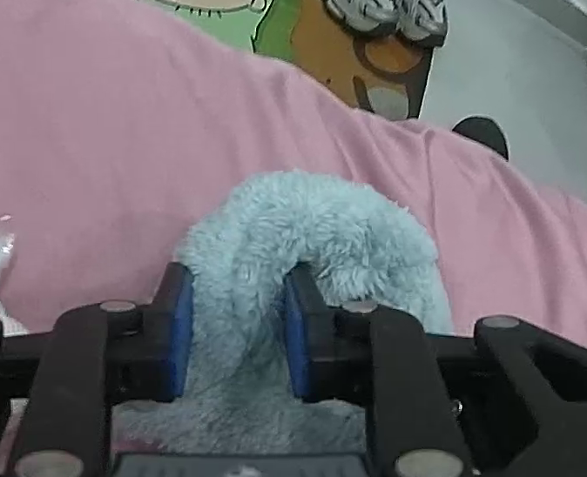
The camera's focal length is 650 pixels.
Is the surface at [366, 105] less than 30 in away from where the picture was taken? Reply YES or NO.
NO
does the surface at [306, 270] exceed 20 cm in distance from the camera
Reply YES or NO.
NO
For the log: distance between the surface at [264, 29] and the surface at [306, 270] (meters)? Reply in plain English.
Between the surface at [264, 29] and the surface at [306, 270], the distance is 0.832 m.
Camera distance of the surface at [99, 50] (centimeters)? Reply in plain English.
Looking through the camera, the surface at [99, 50] is about 25.7 cm away.
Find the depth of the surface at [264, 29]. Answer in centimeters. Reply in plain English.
Measured from the camera, the surface at [264, 29] is 91.7 cm away.
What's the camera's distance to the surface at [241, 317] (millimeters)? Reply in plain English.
Looking through the camera, the surface at [241, 317] is about 147 mm away.
